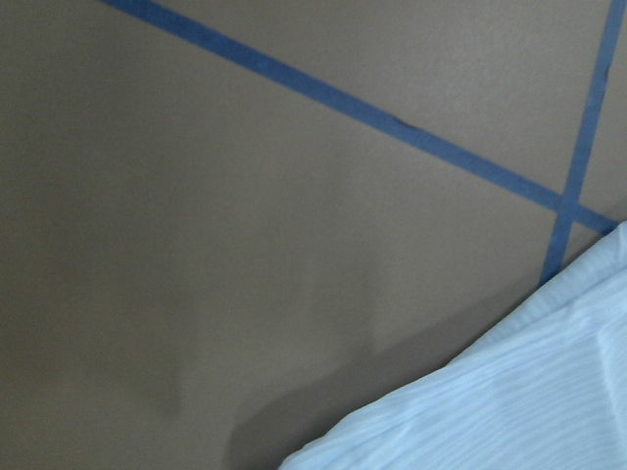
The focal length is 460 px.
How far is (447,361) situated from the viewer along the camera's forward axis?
20.2 centimetres

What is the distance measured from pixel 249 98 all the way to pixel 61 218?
0.293 feet

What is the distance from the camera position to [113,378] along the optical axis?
0.17 m

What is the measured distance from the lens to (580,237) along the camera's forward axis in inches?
8.96

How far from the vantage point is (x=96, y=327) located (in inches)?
6.81

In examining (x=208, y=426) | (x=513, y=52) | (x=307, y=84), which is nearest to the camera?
(x=208, y=426)

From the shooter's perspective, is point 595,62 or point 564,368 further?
point 595,62

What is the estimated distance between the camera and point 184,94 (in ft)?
0.62

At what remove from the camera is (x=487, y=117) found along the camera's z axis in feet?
0.72

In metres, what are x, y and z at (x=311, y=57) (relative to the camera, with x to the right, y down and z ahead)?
(-0.001, -0.080, 0.202)

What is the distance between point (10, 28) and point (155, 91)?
0.06 m

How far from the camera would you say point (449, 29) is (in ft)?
0.72

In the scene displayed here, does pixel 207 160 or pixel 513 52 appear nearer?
pixel 207 160

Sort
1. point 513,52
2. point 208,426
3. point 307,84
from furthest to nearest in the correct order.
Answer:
point 513,52, point 307,84, point 208,426

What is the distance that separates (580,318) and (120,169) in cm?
21.3

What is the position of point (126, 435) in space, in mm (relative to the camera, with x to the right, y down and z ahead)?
(-71, 76, 174)

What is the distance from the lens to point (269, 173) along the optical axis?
19.4cm

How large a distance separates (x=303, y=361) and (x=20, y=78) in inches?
6.23

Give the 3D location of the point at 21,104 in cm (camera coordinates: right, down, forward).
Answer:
(-11.3, -5.1, 17.5)

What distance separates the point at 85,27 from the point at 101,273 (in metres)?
0.10

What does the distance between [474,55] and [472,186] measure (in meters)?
0.07

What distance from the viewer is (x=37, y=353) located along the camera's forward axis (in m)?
0.17

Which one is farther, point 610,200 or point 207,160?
point 610,200
